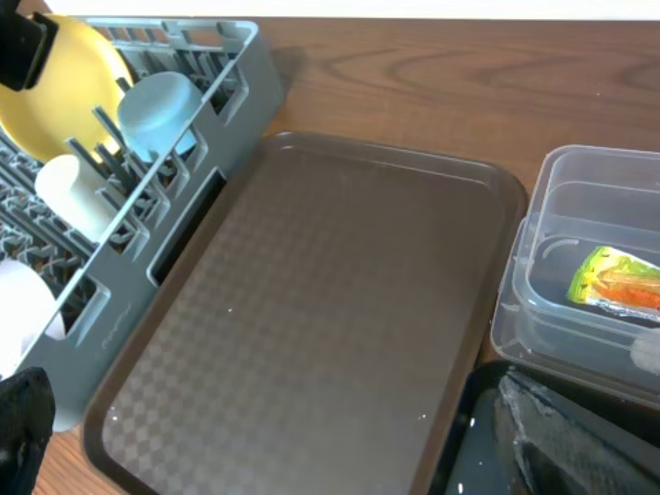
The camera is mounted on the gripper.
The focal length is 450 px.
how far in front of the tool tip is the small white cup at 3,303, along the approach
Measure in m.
Around 0.266 m forward.
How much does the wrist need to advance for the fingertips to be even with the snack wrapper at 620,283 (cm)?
21.5 cm.
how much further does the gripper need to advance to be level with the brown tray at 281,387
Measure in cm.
Approximately 23.1 cm.
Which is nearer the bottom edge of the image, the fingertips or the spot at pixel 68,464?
The spot at pixel 68,464 is nearer the bottom of the image than the fingertips.
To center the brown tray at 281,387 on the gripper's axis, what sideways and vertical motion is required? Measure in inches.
The alignment correction needed for the brown tray at 281,387 in the gripper frame is 0.4 in right and 8.0 in down.
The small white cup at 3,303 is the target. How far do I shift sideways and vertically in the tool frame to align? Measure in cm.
It's 23.8 cm left and 14.1 cm down in the gripper's frame.
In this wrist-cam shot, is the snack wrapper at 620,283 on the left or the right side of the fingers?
Confirmed: right.
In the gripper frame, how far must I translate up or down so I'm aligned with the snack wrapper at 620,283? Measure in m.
For the arm to point straight at the snack wrapper at 620,283, its up/down shift in the tool frame is 0.090 m down.
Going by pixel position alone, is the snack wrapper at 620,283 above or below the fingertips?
In the picture, the snack wrapper at 620,283 is above the fingertips.
